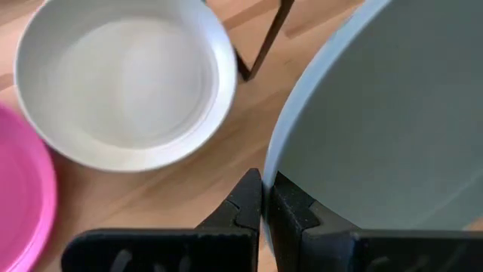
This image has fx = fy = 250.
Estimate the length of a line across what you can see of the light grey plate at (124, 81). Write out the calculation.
Real size ≈ 19.2 cm
Edges: (16, 86), (235, 86)
Size in pixels = 235 - 16 = 219 px
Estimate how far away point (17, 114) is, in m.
0.208
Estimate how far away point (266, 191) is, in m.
0.090
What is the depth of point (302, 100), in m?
0.082
